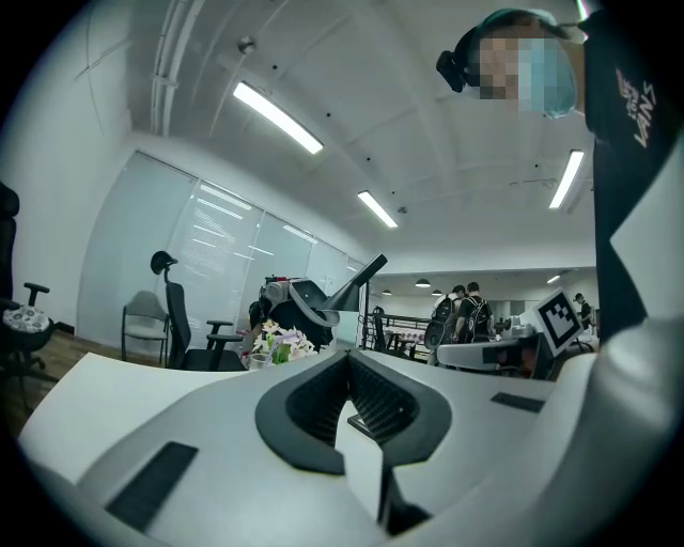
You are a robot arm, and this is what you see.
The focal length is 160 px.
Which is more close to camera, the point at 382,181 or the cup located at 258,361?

the cup located at 258,361

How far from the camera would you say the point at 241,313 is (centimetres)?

approx. 203.3 cm

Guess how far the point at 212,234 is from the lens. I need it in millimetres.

approx. 1780 mm

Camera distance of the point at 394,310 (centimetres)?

approx. 546.1 cm

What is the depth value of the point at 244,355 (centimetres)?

approx. 191.4 cm

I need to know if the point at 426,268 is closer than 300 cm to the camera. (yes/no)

no

